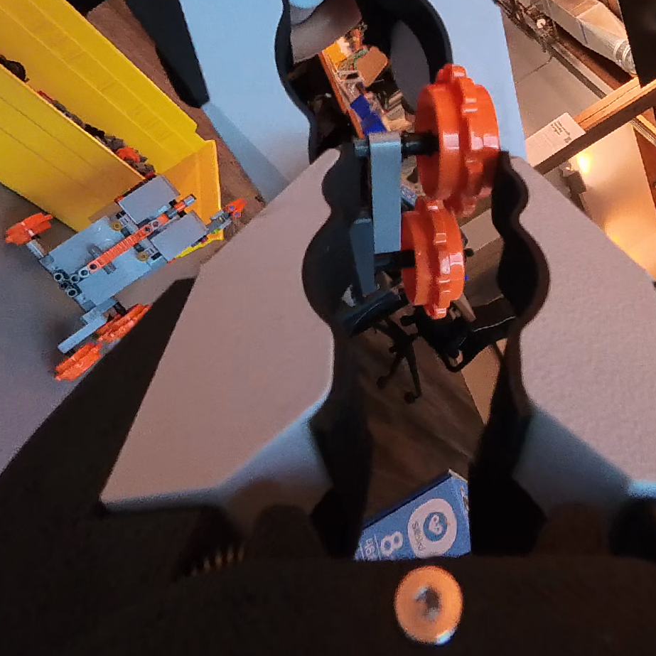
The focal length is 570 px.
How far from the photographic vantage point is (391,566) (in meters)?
0.059

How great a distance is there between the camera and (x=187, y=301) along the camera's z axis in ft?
0.313

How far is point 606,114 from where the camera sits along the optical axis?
133.70 inches

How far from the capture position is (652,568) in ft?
0.176

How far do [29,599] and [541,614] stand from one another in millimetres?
48

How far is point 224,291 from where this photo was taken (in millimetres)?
96

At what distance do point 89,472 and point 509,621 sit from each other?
0.159 ft

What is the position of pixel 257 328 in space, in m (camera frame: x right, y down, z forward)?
(-0.009, -0.001, 0.089)

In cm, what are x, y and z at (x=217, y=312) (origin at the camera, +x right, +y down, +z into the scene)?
(-1.6, -0.4, 9.3)

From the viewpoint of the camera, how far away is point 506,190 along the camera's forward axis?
113mm

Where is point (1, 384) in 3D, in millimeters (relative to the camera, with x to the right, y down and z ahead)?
(-232, 30, 498)

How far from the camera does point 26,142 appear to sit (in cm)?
55.2

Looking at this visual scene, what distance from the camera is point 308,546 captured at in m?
0.065

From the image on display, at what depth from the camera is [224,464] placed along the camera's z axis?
2.91 inches
